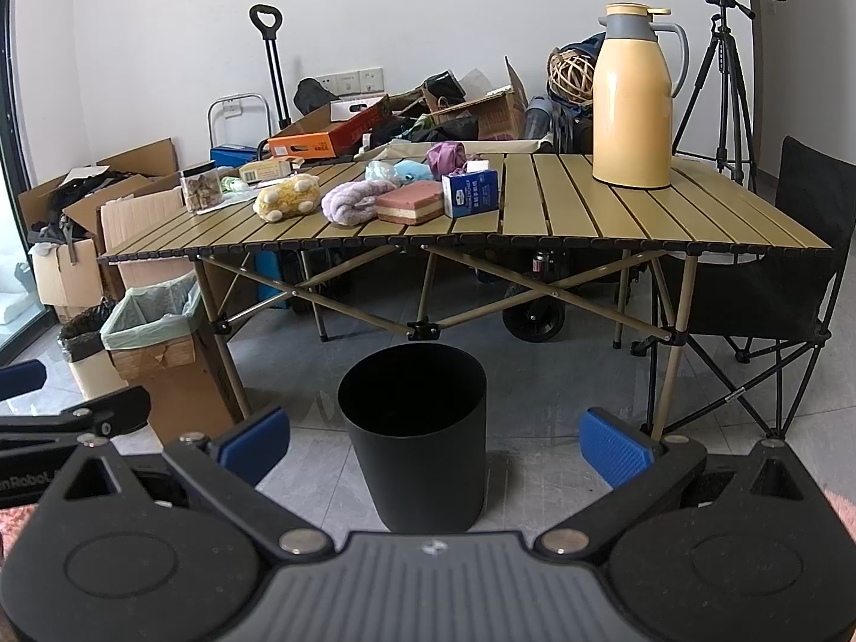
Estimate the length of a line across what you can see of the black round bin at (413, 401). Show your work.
Actual size ≈ 18.5 cm
Edge pixels: (351, 438), (484, 438)
Size in the image = 484 − 351 = 133 px
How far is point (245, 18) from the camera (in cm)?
135.7
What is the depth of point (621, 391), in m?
0.961
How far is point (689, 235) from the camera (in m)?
0.480
